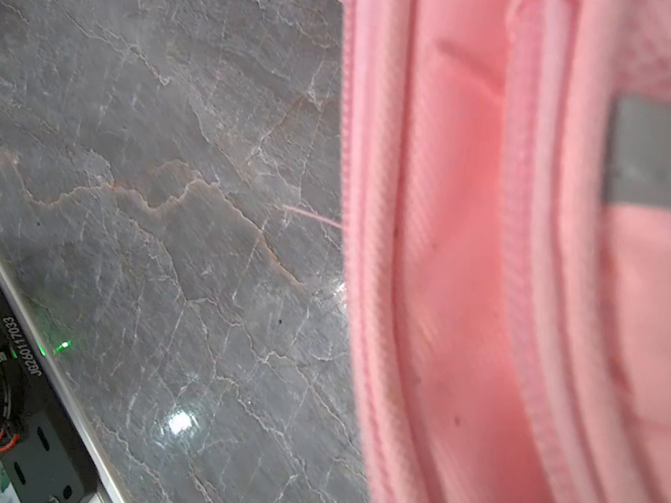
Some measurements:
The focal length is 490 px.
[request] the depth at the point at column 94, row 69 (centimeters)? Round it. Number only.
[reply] 29
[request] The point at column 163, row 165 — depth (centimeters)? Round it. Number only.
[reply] 26
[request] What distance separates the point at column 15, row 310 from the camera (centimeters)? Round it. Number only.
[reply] 34
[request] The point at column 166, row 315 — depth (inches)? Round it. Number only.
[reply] 10
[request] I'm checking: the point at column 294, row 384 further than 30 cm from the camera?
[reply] No
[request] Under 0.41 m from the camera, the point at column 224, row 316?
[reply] Yes
